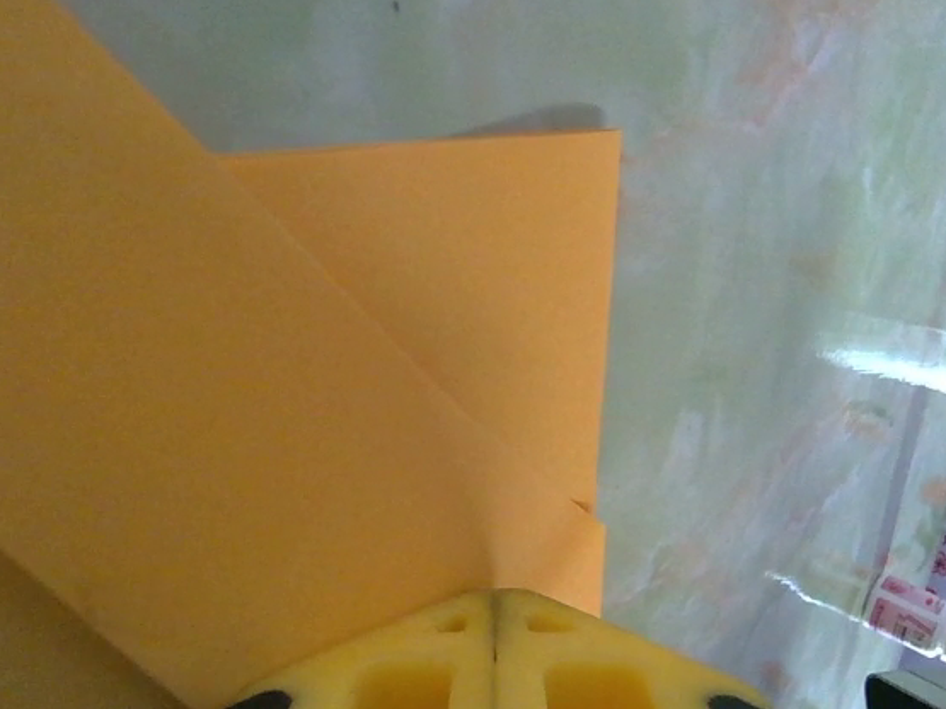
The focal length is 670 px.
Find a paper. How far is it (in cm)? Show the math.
Location: (190, 435)
Edges: (14, 559), (307, 252)
Span in pixels = √((307 - 14)² + (559 - 252)²) = 424 px
Real span ≈ 3.3 cm
Distance from the camera = focal length · real span / span in pixels = 670 · 3.3 / 424 = 5.2 cm
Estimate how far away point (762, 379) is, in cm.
14.7
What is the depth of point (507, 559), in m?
0.090
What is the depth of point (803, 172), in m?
0.132
